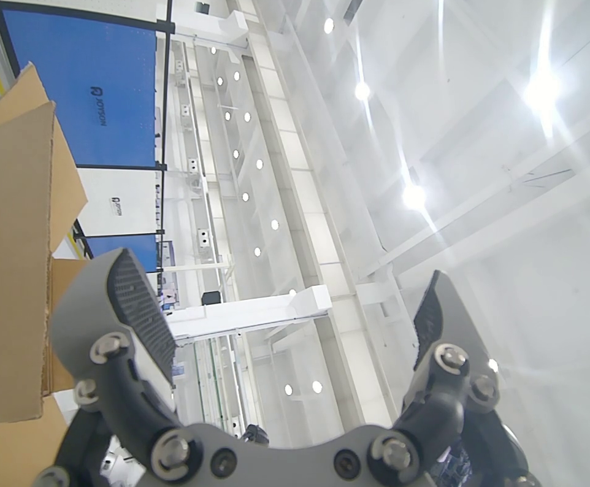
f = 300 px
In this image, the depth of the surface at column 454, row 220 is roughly 3.9 m.
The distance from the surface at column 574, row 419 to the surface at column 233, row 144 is 8.1 m.
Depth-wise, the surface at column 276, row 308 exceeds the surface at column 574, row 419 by 2.1 m.
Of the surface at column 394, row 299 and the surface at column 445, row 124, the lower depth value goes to the surface at column 445, row 124.
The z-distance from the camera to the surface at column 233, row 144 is 7.8 m.
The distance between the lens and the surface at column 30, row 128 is 0.2 m.
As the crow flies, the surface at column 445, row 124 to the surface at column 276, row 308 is 3.7 m.
